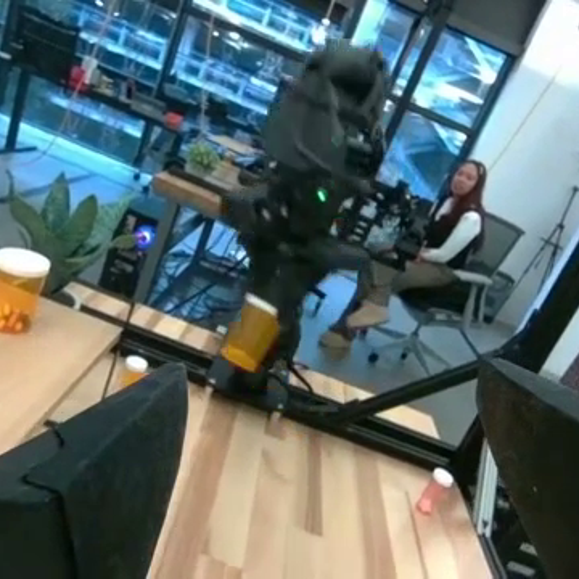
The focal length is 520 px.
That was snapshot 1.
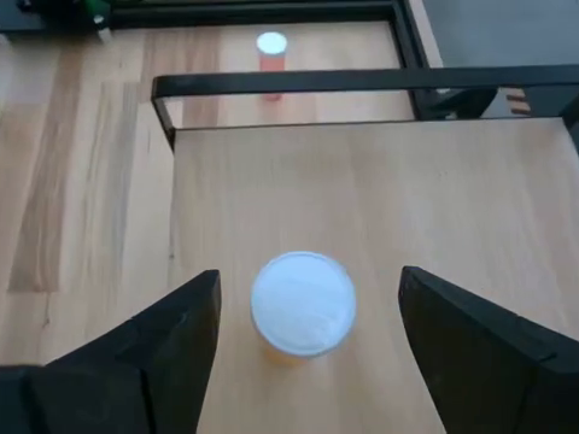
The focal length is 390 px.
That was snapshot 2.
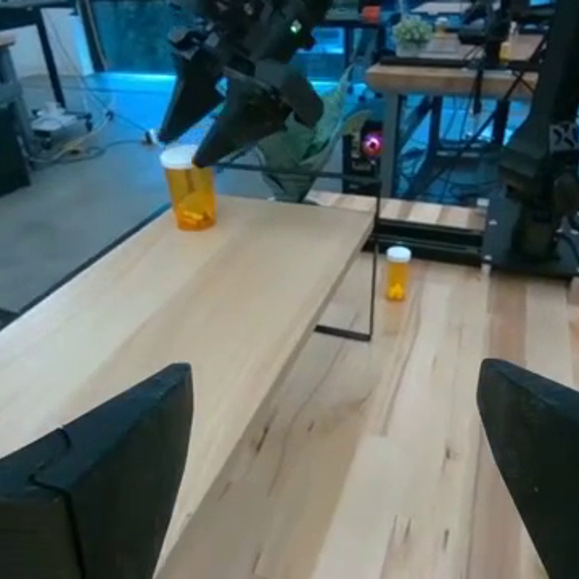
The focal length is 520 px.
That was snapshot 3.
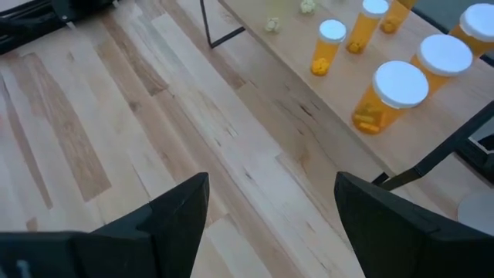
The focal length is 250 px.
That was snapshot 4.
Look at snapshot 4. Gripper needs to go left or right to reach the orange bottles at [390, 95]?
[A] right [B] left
A

